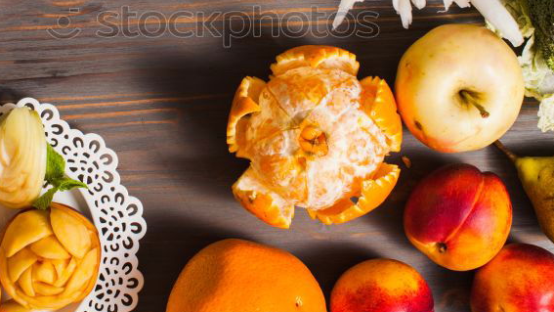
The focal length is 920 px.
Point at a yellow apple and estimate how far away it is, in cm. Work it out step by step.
Pixel: (459, 88)
Edge pixels: (412, 133), (505, 43)
Apparent span = sqrt((505 - 412)^2 + (133 - 43)^2) = 129 px
Physical span ≈ 7.6 cm
Depth = focal length * physical span / apparent span = 920 * 7.6 / 129 = 54.2 cm
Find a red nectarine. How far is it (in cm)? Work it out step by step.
Pixel: (458, 216)
Edge pixels: (404, 229), (511, 204)
Apparent span = sqrt((511 - 404)^2 + (229 - 204)^2) = 110 px
Physical span ≈ 6.6 cm
Depth = focal length * physical span / apparent span = 920 * 6.6 / 110 = 55.2 cm
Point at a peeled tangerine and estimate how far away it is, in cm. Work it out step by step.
Pixel: (315, 139)
Edge pixels: (287, 227), (334, 47)
Apparent span = sqrt((334 - 287)^2 + (227 - 47)^2) = 186 px
Physical span ≈ 10.6 cm
Depth = focal length * physical span / apparent span = 920 * 10.6 / 186 = 52.4 cm
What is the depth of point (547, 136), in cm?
58.4
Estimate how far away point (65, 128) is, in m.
0.571
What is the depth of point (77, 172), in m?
0.573
